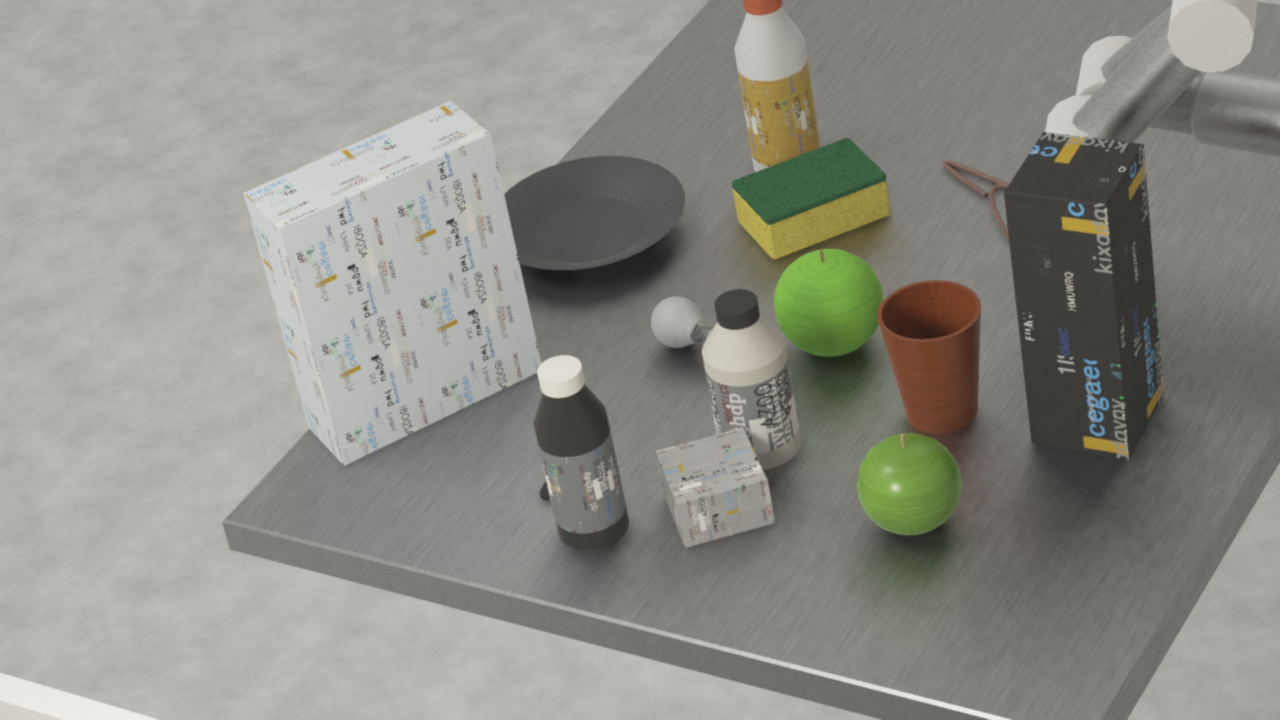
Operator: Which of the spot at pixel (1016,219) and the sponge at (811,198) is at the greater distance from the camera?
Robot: sponge at (811,198)
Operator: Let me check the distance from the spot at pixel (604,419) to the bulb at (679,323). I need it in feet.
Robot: 0.7
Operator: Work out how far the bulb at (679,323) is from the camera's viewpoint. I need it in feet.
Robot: 7.8
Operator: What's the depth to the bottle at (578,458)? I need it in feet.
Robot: 7.1
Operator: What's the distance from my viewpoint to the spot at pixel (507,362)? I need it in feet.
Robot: 7.8
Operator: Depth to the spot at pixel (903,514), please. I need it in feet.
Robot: 7.0
